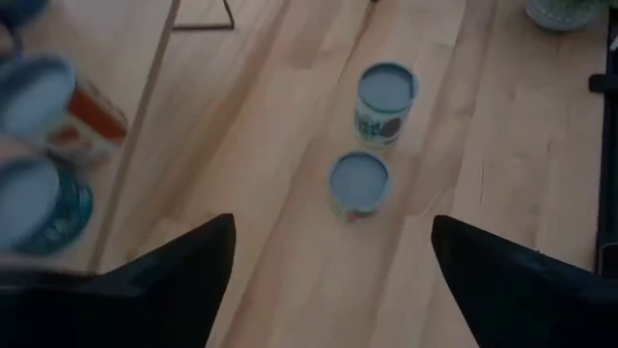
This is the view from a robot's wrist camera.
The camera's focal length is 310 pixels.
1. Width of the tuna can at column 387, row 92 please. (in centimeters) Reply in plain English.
Around 5.8 centimetres across.
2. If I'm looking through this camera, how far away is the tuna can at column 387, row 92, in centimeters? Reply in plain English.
It's about 33.5 centimetres away.
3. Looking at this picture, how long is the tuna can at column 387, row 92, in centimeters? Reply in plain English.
Probably 10.1 centimetres.
